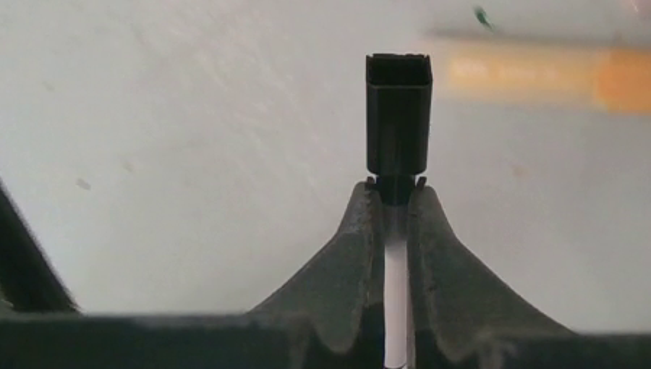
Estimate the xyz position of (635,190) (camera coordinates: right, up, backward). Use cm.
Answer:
(12.1, -0.3, -23.1)

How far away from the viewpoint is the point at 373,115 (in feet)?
0.404

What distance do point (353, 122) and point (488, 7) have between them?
0.074 meters

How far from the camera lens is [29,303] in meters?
0.355

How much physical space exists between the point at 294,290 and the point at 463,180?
0.582 ft

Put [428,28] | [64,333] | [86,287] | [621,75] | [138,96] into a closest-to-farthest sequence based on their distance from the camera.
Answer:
[64,333], [621,75], [428,28], [138,96], [86,287]

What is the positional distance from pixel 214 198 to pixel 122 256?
0.062 metres

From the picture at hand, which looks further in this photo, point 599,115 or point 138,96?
point 138,96

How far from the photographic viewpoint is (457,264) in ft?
0.314

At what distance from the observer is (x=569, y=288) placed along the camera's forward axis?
24.9 centimetres

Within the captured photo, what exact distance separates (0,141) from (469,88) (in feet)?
0.799

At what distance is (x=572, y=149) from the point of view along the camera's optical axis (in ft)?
0.776

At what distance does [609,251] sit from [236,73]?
17.6 cm

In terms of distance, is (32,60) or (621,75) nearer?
(621,75)

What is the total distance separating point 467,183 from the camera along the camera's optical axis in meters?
0.255

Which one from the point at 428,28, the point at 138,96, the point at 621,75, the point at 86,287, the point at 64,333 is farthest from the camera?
the point at 86,287

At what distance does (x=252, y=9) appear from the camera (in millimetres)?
273

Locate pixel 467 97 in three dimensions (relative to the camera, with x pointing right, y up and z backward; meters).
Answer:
(0.058, 0.035, -0.247)

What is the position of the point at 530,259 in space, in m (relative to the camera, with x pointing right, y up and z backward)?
(0.085, -0.031, -0.252)

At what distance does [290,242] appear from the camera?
0.291m

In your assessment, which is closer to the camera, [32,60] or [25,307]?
[32,60]

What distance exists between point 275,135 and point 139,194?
79 millimetres

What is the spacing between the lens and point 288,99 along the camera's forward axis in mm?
276
